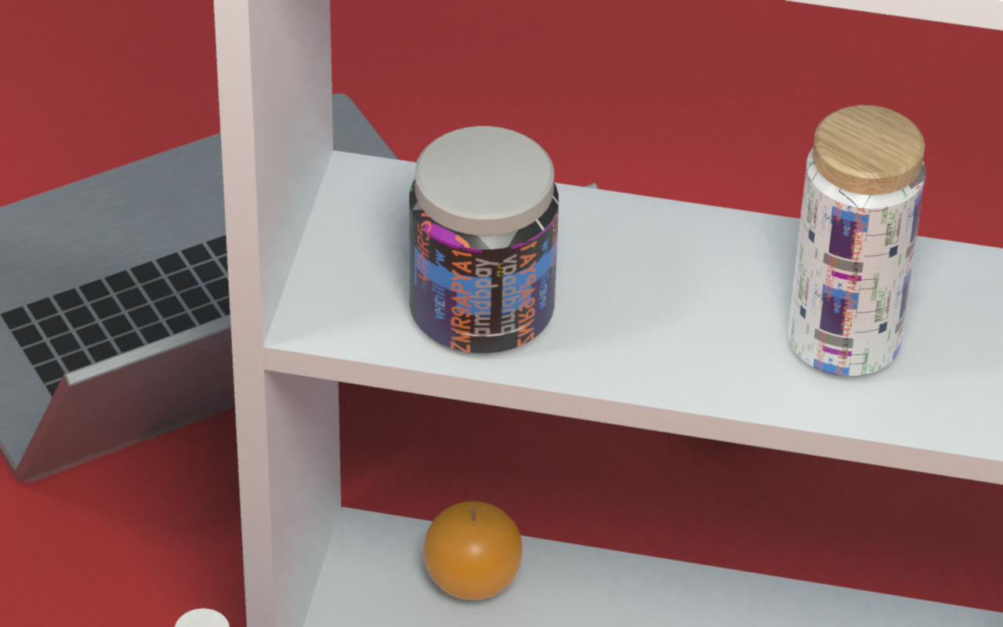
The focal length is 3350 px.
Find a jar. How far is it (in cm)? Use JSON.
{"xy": [483, 240], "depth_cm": 173.4}
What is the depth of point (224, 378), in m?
2.113
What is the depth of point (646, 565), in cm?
209.0
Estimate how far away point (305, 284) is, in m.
1.831
